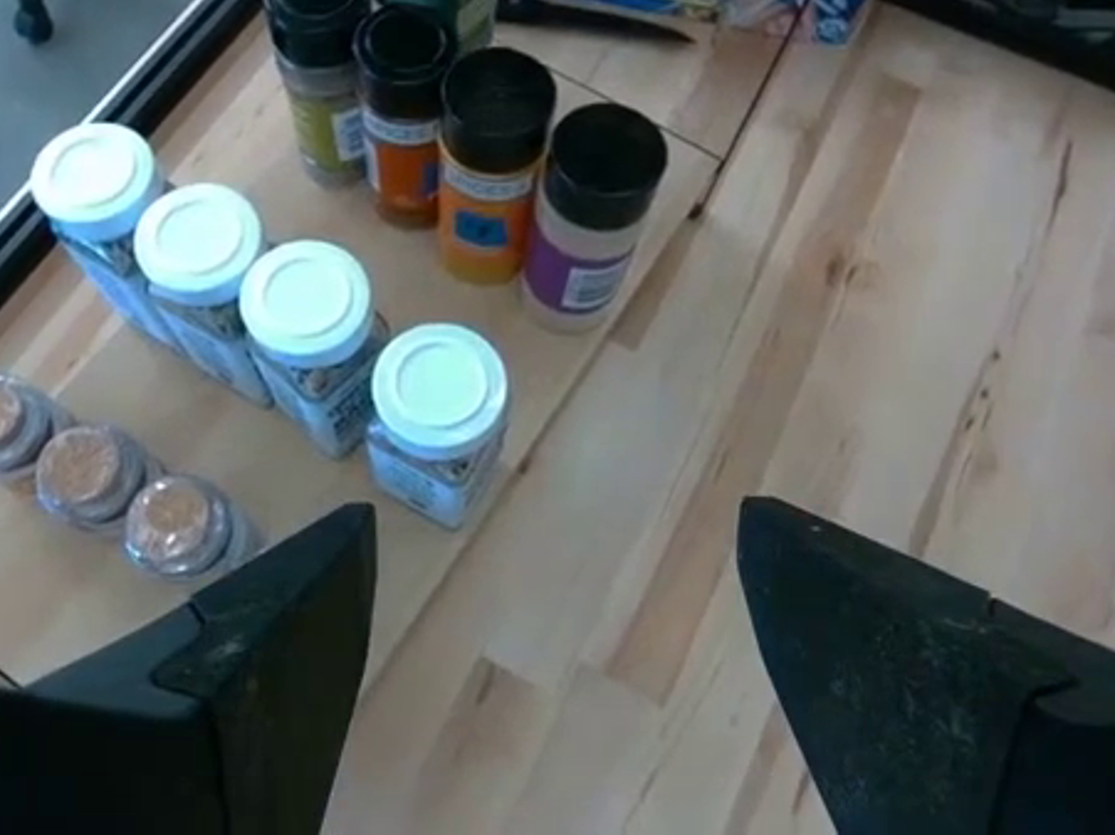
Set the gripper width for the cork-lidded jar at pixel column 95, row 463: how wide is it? 1.5 in
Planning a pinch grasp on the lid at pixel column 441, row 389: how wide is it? 1.7 in
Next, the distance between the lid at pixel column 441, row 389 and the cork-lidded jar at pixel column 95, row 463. 5.5 in
